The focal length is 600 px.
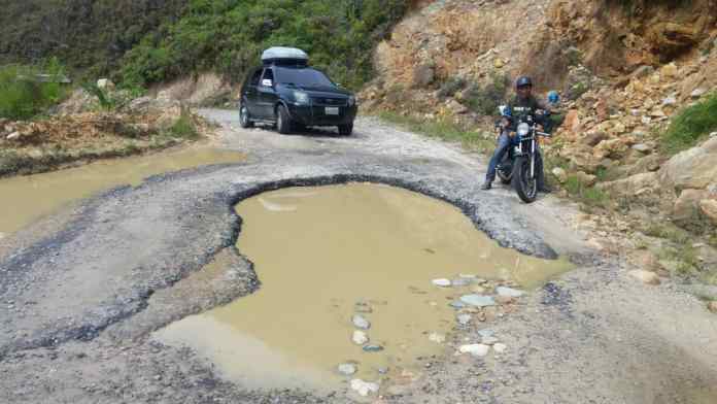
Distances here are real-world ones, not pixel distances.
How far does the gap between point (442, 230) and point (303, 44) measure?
1957 centimetres

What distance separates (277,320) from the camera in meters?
4.31

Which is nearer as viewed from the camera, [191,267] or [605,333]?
[605,333]

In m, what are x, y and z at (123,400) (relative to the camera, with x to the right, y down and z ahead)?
(-1.25, 1.05, 3.21)

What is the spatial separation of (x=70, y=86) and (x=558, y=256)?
20138 millimetres

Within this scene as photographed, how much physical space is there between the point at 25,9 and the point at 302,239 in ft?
158

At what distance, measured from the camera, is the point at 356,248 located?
5.93 meters

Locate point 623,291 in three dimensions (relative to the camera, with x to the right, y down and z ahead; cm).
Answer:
(220, 74, 501)

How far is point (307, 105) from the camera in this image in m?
12.6

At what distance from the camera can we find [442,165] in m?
9.96

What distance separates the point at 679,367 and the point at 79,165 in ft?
28.6

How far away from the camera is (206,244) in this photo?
5.61 meters

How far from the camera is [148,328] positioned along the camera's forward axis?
4016 millimetres

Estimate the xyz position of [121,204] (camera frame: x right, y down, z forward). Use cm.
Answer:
(-273, 3, 695)

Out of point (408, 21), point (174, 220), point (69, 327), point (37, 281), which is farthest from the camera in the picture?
point (408, 21)

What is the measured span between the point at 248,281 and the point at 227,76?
76.4ft

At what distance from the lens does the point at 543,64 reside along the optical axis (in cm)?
1545

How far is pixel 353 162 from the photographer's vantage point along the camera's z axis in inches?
379

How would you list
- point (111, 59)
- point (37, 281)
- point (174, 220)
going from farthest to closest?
1. point (111, 59)
2. point (174, 220)
3. point (37, 281)

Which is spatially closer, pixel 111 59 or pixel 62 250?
pixel 62 250

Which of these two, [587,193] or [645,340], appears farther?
[587,193]

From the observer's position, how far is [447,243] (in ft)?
20.2

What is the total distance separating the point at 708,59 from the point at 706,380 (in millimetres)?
9210
